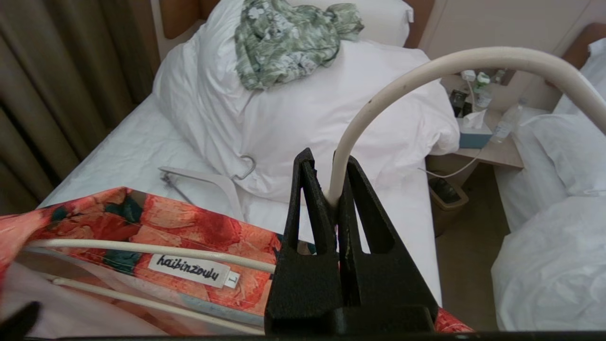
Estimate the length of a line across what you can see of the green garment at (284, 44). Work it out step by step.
Actual span ~ 31.0 cm
Edge pixels: (236, 44), (339, 44)
Apparent span = 339 - 236 = 103 px
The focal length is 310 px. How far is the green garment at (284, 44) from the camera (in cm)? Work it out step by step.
Distance = focal length * actual span / apparent span = 310 * 31.0 / 103 = 93.3 cm
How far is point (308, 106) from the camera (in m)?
0.898
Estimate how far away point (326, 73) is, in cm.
92.0
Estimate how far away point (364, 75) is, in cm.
96.0
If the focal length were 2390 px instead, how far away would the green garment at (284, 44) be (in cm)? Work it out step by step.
Distance = focal length * actual span / apparent span = 2390 * 31.0 / 103 = 719.3 cm
